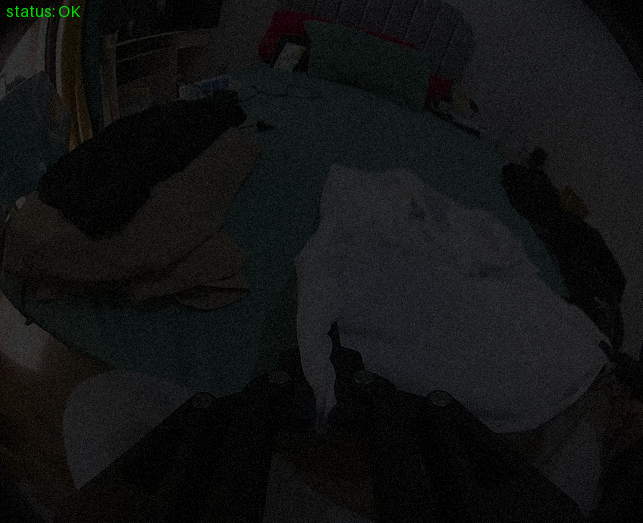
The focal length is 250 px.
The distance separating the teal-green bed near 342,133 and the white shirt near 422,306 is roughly 510 mm.
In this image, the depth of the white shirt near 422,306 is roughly 198 mm.
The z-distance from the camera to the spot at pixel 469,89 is 1413 mm.
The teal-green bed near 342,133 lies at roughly 557 mm from the camera.
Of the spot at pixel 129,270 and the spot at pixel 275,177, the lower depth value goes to the spot at pixel 129,270.
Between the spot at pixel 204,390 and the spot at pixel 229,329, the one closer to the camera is the spot at pixel 204,390.
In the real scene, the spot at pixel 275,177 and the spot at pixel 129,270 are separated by 269 mm, point to point.
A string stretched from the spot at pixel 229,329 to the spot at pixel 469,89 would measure 2362 mm.
